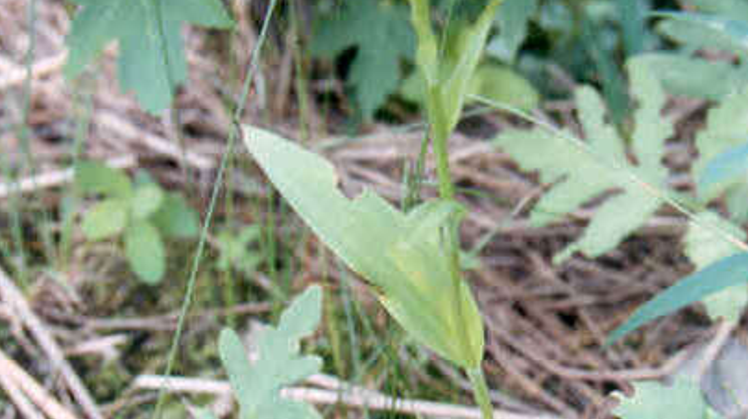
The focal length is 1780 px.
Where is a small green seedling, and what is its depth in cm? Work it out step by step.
Pixel: (133, 216)
Endpoints: (78, 167), (165, 244)
Apparent size = sqrt((165 - 78)**2 + (244 - 167)**2) = 116 px
True size ~ 4.9 cm
Depth = focal length * true size / apparent size = 1780 * 4.9 / 116 = 75.2 cm
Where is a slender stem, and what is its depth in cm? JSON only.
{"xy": [434, 109], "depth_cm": 52.4}
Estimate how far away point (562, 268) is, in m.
0.748
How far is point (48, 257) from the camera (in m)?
0.764
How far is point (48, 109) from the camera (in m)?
0.840
